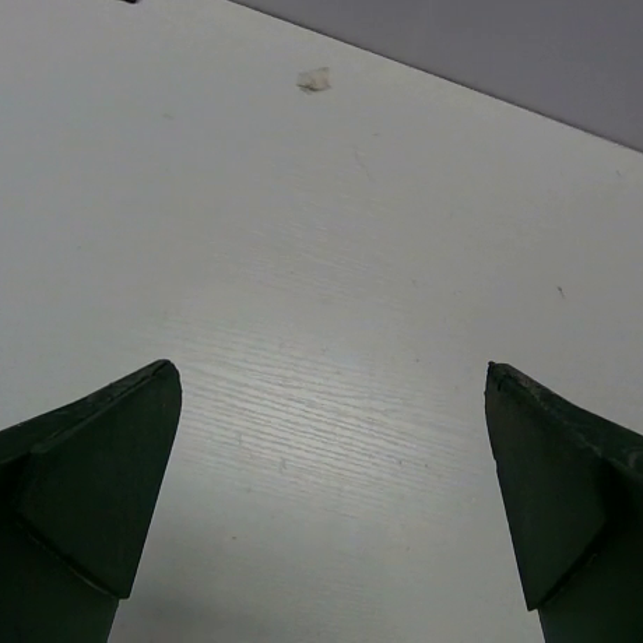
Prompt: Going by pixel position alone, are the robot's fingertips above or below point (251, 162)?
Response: The robot's fingertips appear below point (251, 162) in the picture.

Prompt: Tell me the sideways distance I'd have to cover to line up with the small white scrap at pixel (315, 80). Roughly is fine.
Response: Approximately 26 millimetres left.

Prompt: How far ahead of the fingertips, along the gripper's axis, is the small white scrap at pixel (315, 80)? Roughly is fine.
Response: Still 354 millimetres.

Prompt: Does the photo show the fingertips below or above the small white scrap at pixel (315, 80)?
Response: In the photo, the fingertips are below the small white scrap at pixel (315, 80).

